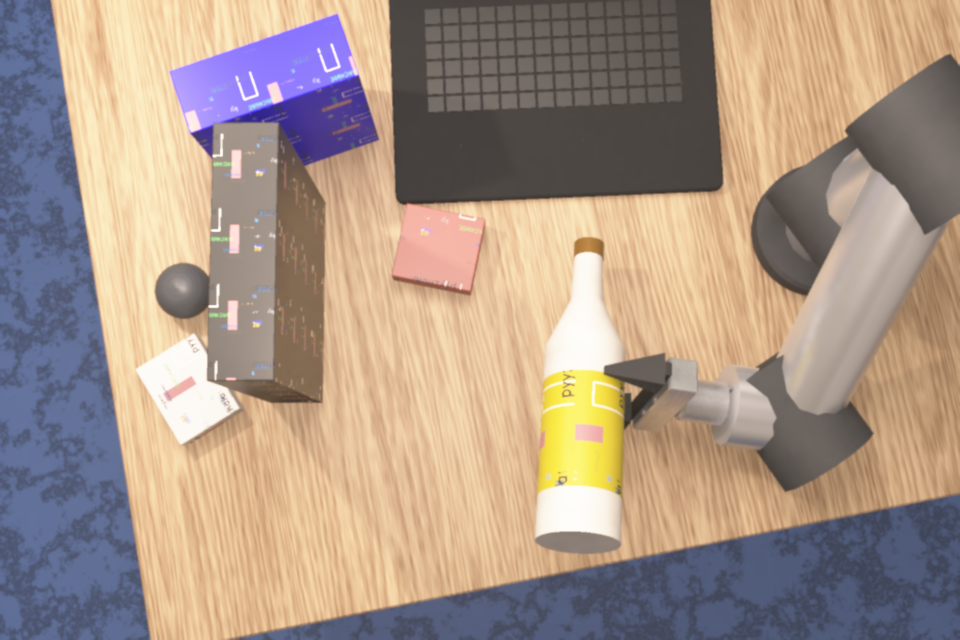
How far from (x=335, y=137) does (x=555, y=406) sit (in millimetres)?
352

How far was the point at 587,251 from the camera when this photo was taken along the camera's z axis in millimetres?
1163

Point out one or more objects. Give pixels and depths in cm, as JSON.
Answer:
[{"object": "bottle", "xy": [582, 420], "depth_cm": 106.3}]

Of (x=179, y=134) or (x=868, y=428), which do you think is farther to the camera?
(x=179, y=134)

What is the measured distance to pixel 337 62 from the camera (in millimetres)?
1047

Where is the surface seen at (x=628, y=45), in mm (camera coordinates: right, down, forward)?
(155, -286, 1247)

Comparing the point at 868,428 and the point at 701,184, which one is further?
the point at 701,184

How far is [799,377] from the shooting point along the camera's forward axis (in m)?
1.09

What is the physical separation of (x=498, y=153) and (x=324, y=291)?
0.750 feet

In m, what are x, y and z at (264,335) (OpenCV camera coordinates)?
(-0.169, 0.012, 0.935)

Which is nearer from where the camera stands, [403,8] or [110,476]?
[403,8]

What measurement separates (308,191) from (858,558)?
1214mm

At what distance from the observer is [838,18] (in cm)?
126.3

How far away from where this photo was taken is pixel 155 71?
125.9cm

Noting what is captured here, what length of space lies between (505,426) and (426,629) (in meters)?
0.80

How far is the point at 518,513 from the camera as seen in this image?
47.14 inches

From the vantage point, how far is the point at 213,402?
118.6cm

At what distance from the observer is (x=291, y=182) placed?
1019mm
